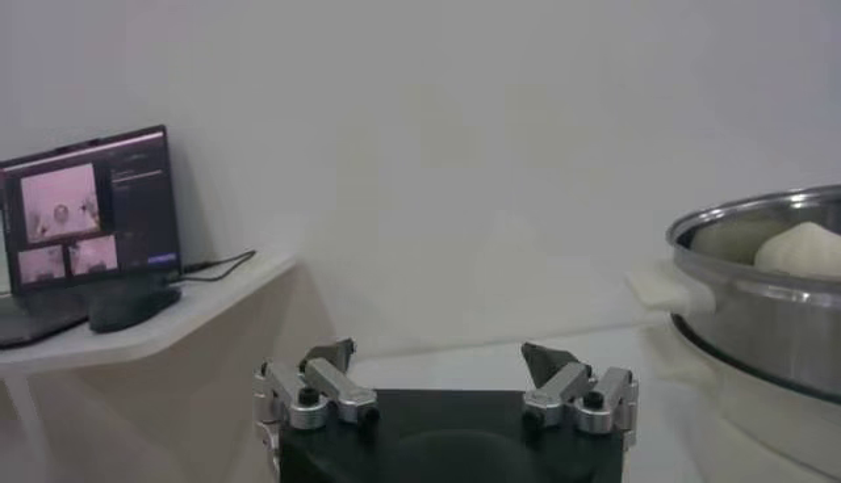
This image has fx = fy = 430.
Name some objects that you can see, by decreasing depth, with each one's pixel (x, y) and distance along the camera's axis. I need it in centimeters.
black laptop: [80, 218]; 73.5 cm
black computer mouse: [116, 311]; 46.9 cm
white steamed bun: [808, 248]; 37.8 cm
silver steamer pot: [783, 330]; 25.6 cm

